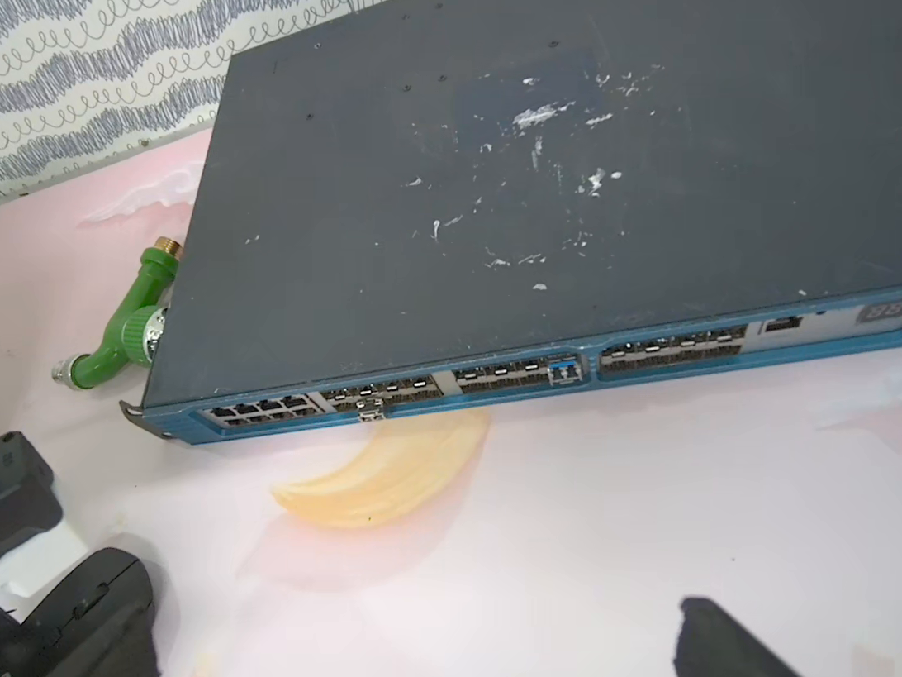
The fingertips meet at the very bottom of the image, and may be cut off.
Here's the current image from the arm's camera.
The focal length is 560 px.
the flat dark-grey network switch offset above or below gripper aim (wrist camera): 0.025 meters up
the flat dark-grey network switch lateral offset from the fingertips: 0.116 meters right
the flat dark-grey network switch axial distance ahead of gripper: 0.206 meters
